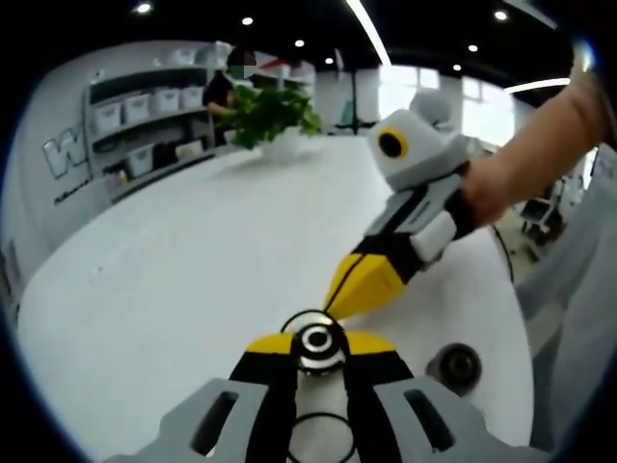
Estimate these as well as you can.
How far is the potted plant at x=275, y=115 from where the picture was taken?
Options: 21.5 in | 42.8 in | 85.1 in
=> 21.5 in
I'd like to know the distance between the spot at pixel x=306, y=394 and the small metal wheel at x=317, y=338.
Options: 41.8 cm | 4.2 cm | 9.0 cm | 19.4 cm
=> 4.2 cm
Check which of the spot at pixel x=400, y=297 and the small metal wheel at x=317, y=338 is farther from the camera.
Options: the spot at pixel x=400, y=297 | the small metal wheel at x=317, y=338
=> the spot at pixel x=400, y=297
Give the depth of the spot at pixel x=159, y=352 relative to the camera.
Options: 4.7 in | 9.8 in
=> 4.7 in
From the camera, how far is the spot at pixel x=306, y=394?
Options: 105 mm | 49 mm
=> 105 mm
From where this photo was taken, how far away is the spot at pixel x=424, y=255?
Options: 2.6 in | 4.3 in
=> 4.3 in
